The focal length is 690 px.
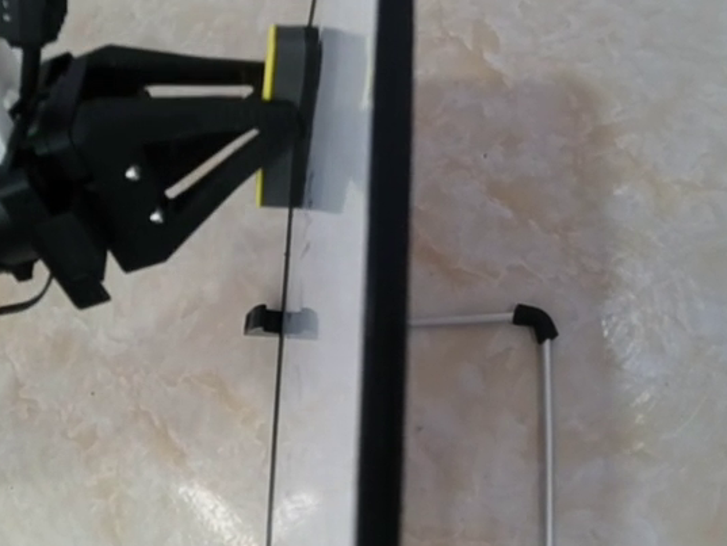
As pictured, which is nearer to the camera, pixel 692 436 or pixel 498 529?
pixel 692 436

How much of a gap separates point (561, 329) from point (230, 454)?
203mm

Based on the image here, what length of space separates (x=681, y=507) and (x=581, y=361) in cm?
8.6

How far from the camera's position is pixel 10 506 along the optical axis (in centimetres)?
45.4

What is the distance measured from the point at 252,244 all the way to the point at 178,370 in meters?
0.093

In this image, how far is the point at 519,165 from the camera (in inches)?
14.84

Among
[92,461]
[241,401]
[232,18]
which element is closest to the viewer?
[241,401]

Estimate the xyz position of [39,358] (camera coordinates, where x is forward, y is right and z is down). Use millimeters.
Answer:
(476, -238, 63)

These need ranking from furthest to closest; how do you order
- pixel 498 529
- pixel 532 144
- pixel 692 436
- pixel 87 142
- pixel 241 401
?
pixel 241 401 → pixel 532 144 → pixel 498 529 → pixel 692 436 → pixel 87 142

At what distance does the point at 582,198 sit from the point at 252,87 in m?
0.186

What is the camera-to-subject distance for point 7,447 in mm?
468

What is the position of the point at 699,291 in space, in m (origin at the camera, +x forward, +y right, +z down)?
(0.324, 0.167, 0.010)

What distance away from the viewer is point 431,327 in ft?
1.222

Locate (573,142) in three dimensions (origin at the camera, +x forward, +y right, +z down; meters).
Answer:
(0.368, 0.116, -0.071)

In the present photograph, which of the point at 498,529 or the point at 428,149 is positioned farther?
the point at 428,149

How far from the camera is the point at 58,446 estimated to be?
0.449m

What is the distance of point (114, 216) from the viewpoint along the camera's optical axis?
24.3cm

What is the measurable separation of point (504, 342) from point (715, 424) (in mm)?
113

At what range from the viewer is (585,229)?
35.4cm

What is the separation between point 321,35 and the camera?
9.56 inches

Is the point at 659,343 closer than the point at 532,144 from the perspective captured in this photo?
Yes

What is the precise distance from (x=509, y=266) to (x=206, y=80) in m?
0.186

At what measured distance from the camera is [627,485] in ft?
1.033
